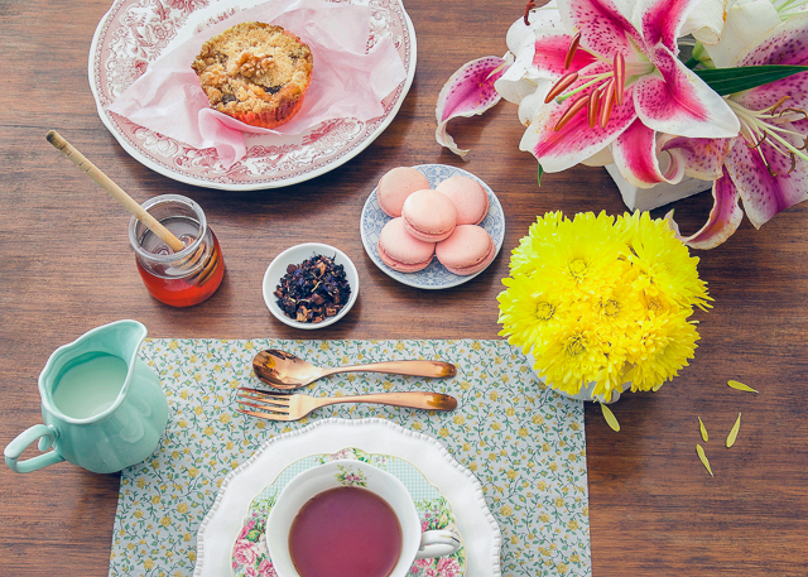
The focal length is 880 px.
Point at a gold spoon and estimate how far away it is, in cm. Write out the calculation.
Position in the image: (308, 374)
Endpoints: (253, 369), (455, 369)
Apparent size = 455 - 253 = 202 px
Real size ≈ 14.5 cm
Depth = focal length × real size / apparent size = 880 × 14.5 / 202 = 63.2 cm
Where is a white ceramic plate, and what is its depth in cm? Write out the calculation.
Position in the image: (434, 267)
Endpoints: (366, 251), (501, 208)
Apparent size = √((501 - 366)² + (251 - 208)²) = 142 px
Real size ≈ 10.8 cm
Depth = focal length × real size / apparent size = 880 × 10.8 / 142 = 66.9 cm
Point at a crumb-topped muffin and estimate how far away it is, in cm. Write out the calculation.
Position in the image: (255, 73)
Endpoints: (195, 61), (308, 85)
Apparent size = √((308 - 195)² + (85 - 61)²) = 116 px
Real size ≈ 9.2 cm
Depth = focal length × real size / apparent size = 880 × 9.2 / 116 = 69.8 cm
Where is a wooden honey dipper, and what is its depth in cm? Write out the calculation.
Position in the image: (138, 211)
Endpoints: (48, 133), (211, 275)
Apparent size = √((211 - 48)² + (275 - 133)²) = 216 px
Real size ≈ 14.5 cm
Depth = focal length × real size / apparent size = 880 × 14.5 / 216 = 59.1 cm
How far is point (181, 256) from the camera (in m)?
0.604
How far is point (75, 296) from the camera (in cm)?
66.0
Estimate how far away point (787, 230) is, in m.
0.676
